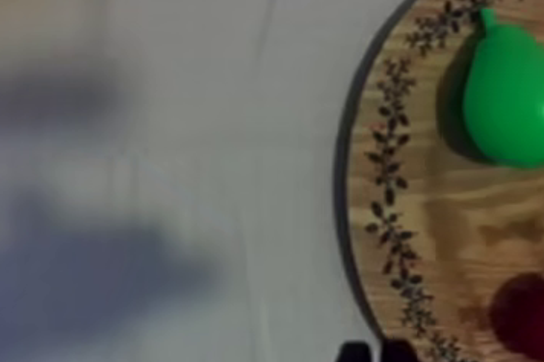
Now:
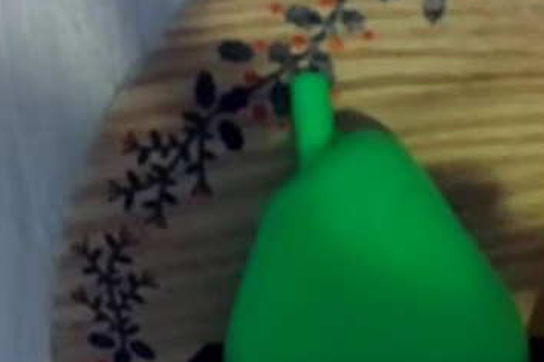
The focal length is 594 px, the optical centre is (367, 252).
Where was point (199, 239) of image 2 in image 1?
[438, 66]
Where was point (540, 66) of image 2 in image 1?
out of view
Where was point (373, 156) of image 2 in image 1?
[515, 29]
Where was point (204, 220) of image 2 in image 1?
[440, 59]
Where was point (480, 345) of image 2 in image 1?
out of view
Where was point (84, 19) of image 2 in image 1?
out of view
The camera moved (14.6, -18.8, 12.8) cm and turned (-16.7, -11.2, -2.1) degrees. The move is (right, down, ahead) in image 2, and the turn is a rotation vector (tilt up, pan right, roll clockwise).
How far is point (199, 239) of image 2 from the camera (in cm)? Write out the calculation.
Match in image 1: (438, 66)
Lens distortion: too large to triangulate
Estimated depth ≈ 14.0 cm
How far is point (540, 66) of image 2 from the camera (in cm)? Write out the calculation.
Match in image 1: out of view, so can't triangulate
Estimated depth ≈ 13.4 cm
